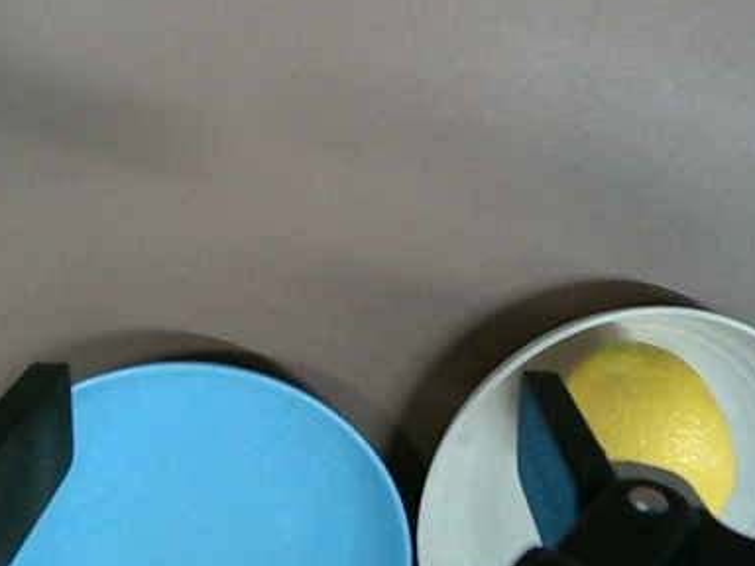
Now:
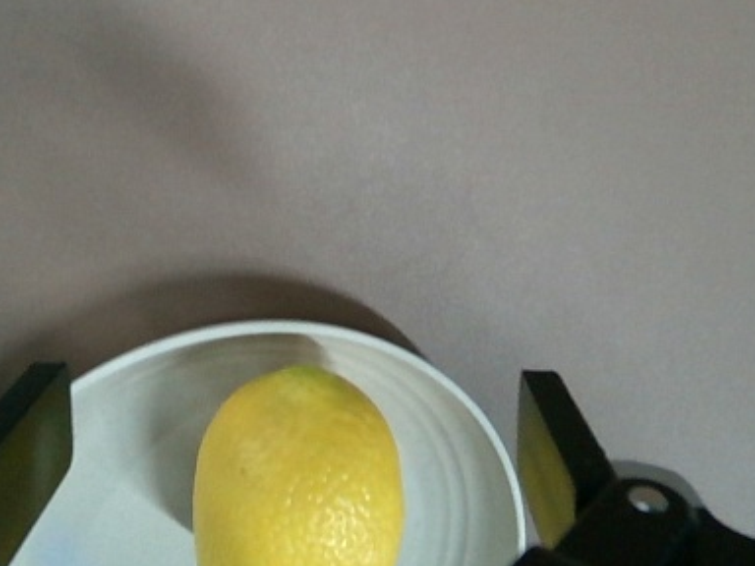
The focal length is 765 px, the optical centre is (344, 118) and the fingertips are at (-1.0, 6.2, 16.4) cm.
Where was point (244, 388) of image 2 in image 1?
[576, 374]
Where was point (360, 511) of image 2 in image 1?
[696, 433]
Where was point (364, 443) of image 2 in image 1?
[679, 386]
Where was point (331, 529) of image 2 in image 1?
[680, 451]
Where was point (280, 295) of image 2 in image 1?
[576, 299]
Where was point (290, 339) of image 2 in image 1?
[595, 329]
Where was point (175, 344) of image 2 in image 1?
[519, 362]
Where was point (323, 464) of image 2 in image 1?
[657, 410]
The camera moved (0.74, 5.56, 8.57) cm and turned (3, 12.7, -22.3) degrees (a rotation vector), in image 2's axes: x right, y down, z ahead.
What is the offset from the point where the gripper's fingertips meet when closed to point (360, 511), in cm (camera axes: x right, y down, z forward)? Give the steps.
In image 1: (696, 433)
Lens distortion: small, but there's too little parallax to triangulate reliably
Estimated depth ≈ 20.4 cm
Right of the camera = (x - centre x) × depth / focal length = (360 - 344) × 20.4 / 765 = 0.4 cm
Down from the camera = (y - centre y) × depth / focal length = (511 - 118) × 20.4 / 765 = 10.5 cm
From the fingertips = (right, down, depth) - fingertips = (0.4, 10.5, 20.4) - (-1.0, 6.2, 16.4) = (1.4, 4.3, 4.0) cm
Is that point where the fingertips would close? no
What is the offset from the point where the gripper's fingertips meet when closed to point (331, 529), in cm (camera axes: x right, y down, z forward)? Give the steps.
In image 1: (680, 451)
Lens distortion: small, but there's too little parallax to triangulate reliably
Estimated depth ≈ 20.0 cm
Right of the camera ≈ -0.3 cm
Down from the camera ≈ 10.9 cm
From the fingertips = (right, down, depth) - fingertips = (-0.3, 10.9, 20.0) - (-1.0, 6.2, 16.4) = (0.7, 4.7, 3.6) cm
Is that point where the fingertips would close? no
